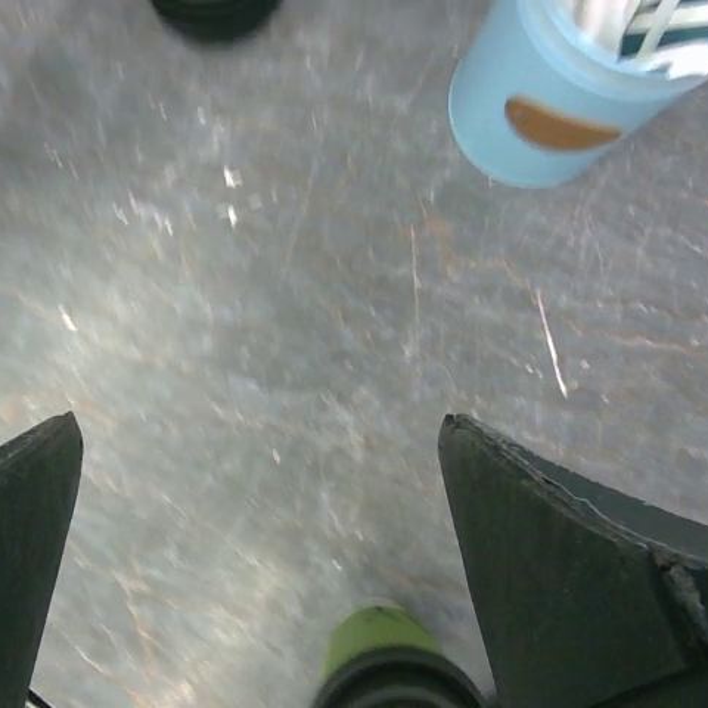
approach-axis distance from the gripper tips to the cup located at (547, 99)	0.20 m
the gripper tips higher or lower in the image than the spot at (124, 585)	higher
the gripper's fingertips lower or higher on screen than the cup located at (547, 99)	lower
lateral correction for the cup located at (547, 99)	right
